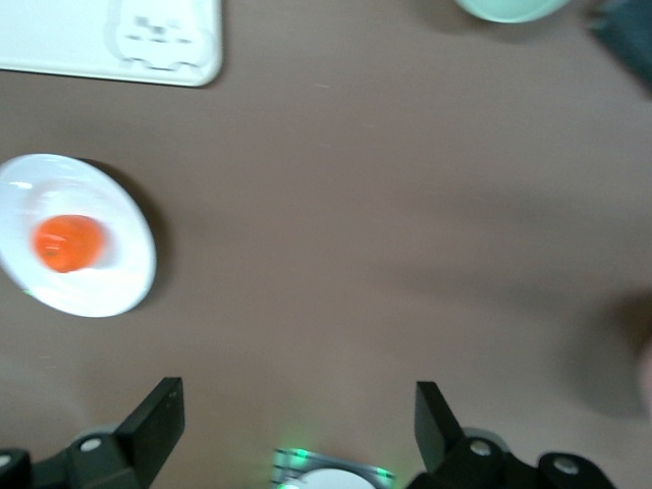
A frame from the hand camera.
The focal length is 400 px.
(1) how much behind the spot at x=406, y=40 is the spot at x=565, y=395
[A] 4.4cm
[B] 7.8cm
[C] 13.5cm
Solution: C
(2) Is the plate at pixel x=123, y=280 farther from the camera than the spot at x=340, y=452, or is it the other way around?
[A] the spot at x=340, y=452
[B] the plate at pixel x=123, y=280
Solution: A
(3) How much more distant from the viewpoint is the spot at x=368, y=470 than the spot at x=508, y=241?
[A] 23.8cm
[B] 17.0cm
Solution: B
